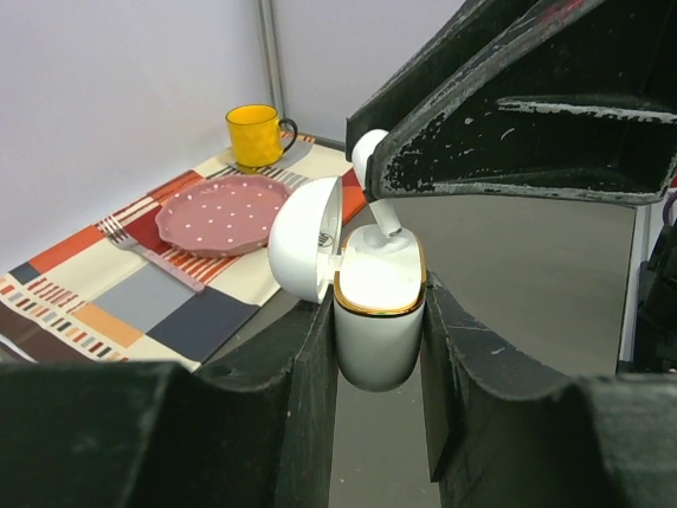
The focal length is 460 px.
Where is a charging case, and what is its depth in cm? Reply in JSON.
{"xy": [376, 271], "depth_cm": 11.5}
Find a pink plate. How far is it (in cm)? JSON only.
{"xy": [219, 218], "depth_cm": 67.8}
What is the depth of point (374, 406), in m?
0.438
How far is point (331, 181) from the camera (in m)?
0.130
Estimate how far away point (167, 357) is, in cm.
48.7
